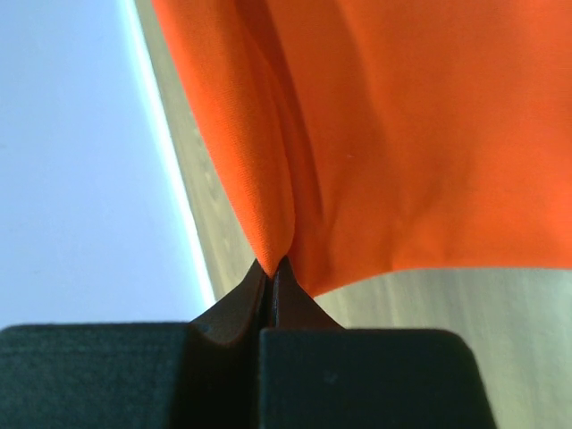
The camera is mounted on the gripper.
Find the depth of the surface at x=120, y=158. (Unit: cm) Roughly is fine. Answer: Approximately 42 cm.
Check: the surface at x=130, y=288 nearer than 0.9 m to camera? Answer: Yes.
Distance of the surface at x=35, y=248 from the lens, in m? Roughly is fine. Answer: It's 0.36 m away.
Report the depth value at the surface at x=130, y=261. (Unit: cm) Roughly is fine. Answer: Depth: 42 cm.
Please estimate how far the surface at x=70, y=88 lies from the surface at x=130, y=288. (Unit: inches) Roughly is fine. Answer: Roughly 9 in.
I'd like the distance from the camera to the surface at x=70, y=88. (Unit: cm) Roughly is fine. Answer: Depth: 39 cm.
